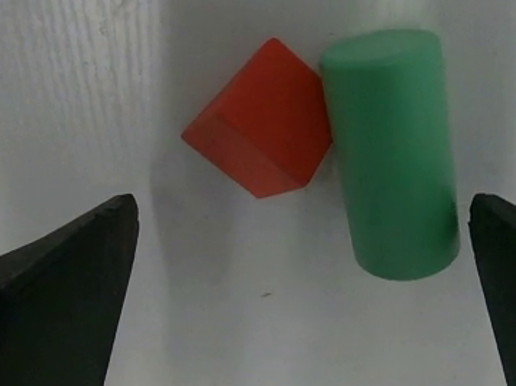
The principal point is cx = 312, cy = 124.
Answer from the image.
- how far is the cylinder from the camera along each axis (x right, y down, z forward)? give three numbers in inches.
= [0.6, -0.4, 5.0]
